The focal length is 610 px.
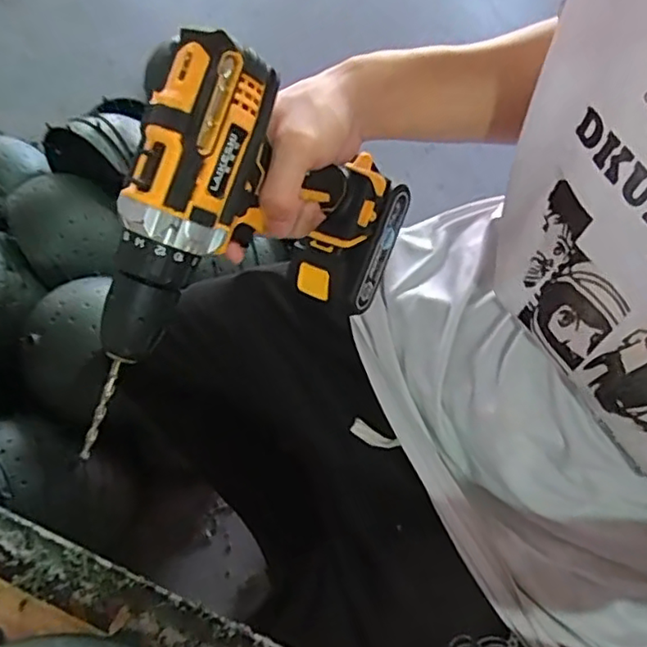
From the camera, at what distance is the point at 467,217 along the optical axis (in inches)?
20.95

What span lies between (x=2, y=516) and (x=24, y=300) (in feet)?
2.07

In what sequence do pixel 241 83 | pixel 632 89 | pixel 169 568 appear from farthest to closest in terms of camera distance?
pixel 169 568, pixel 241 83, pixel 632 89

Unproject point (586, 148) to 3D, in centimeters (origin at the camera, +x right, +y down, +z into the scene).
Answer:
(14.0, -9.3, 32.4)

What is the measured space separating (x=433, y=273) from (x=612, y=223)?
0.20 metres

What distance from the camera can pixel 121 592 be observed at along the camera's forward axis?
0.34 m

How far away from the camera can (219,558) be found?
104.1cm

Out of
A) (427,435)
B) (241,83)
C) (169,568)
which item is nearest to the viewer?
(241,83)

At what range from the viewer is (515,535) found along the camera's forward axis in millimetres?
444

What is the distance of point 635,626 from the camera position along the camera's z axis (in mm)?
437

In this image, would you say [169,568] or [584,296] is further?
[169,568]

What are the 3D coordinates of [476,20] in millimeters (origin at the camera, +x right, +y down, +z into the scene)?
(481, -953, 1914)

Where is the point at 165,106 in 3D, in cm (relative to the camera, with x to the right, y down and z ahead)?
(-8.4, -11.6, 32.3)

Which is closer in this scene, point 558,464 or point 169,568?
point 558,464

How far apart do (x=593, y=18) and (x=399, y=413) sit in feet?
1.03

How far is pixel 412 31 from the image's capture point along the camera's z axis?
191.6 cm

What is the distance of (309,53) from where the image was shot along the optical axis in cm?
198.5

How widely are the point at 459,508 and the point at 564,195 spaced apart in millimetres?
249

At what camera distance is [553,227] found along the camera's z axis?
353 mm

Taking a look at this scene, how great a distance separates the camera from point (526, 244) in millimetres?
374

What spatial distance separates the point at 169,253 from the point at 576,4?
245 mm

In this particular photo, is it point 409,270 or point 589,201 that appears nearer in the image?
point 589,201

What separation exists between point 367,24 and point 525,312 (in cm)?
175.9
